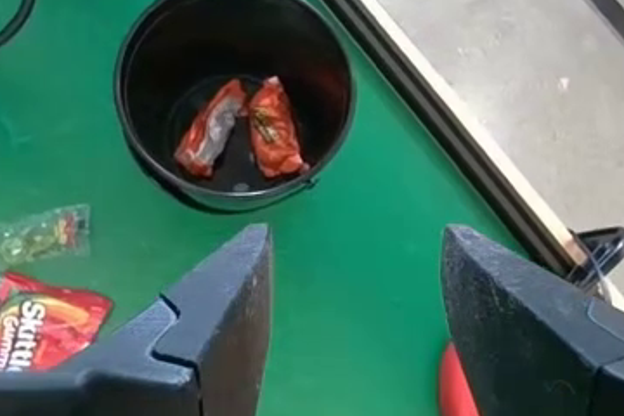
> If the picture were reflected across its vertical centre line, is the red pack at 40,326 then to the right or left of the black cup at 226,28?
right
> With left and right reversed by mistake, which of the red pack at 40,326 or the black cup at 226,28 would be picked as 'the one on the right'?
the red pack
